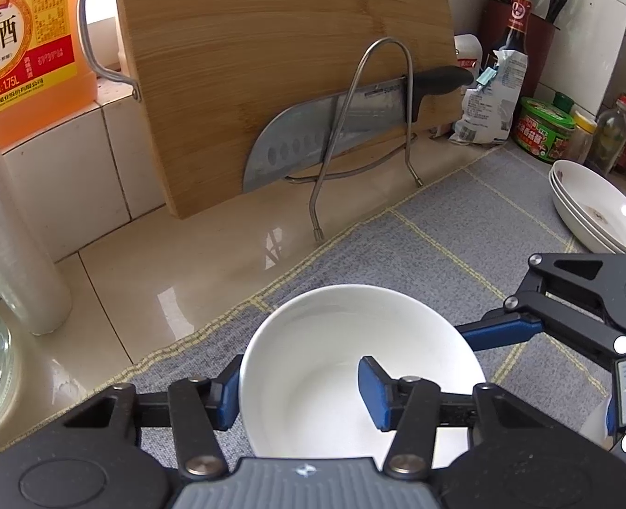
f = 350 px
<question>Determine whether the spot at 451,204 or the spot at 501,384 is closer to the camera.</question>
<answer>spot at 501,384</answer>
<question>Less than 200 millimetres from the camera: is that where the spot at 580,271 is?</question>
<answer>yes</answer>
<question>More than 200 millimetres between the camera and the spot at 365,432?</question>
<answer>no</answer>
